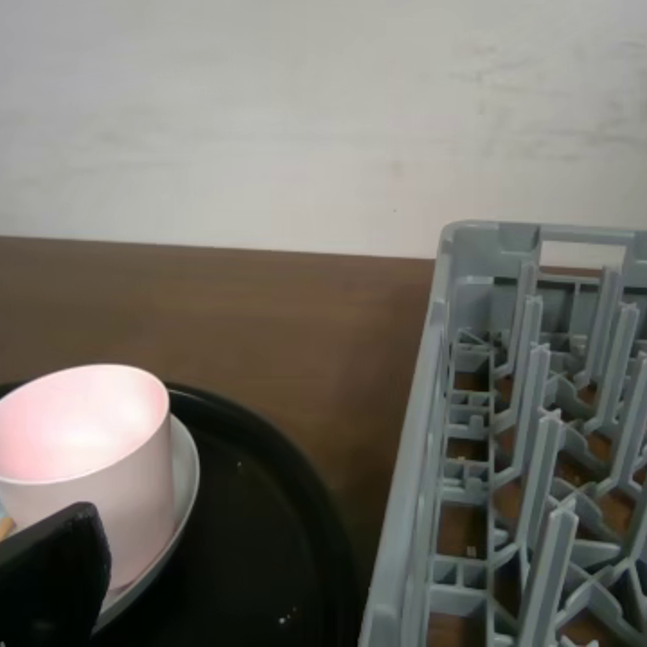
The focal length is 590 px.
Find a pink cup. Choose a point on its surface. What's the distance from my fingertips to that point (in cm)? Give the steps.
Where the fingertips would meet: pixel (380, 537), depth ~ 9.5 cm
Pink cup: pixel (72, 437), depth ~ 27.5 cm
Ahead = object depth - fingertip depth = 27.5 - 9.5 = 18.0 cm
Right of the fingertips ~ -14.6 cm
Down from the fingertips ~ 2.0 cm
Distance = sqrt(ahead**2 + right**2 + down**2) = sqrt(18.0**2 + (-14.6)**2 + 2.0**2) = 23.3 cm
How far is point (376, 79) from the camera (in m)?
0.546
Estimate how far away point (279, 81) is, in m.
0.558
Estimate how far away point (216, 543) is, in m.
0.294
